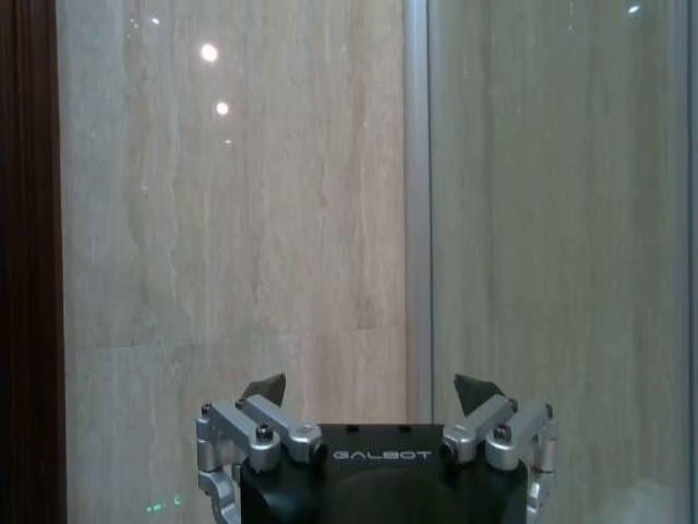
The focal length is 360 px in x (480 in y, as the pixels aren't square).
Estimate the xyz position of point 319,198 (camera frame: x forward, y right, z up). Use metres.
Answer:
(0.552, -0.051, 0.081)

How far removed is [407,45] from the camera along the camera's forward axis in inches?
22.74

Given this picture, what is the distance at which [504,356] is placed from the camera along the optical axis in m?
0.418

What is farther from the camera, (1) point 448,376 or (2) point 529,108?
(1) point 448,376

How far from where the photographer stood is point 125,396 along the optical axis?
1.578ft

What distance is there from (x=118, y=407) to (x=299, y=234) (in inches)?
12.05

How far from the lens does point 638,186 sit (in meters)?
0.279

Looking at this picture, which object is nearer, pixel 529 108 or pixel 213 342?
pixel 529 108

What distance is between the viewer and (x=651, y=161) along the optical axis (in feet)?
0.887

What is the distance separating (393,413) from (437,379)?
0.092 m

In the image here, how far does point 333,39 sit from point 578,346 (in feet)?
1.526

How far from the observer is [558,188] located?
34.8 centimetres

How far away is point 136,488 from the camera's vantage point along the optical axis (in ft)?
1.590

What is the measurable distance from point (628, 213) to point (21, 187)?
65.2 centimetres

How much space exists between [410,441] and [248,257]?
0.431 meters

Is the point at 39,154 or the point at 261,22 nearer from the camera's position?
the point at 39,154

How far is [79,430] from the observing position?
46.6cm

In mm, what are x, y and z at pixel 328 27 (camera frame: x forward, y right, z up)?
(556, -36, 282)

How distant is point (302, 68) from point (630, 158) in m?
0.431

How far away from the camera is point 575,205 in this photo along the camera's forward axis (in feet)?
1.089

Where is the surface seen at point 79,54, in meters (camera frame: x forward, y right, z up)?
(0.464, -0.359, 0.210)
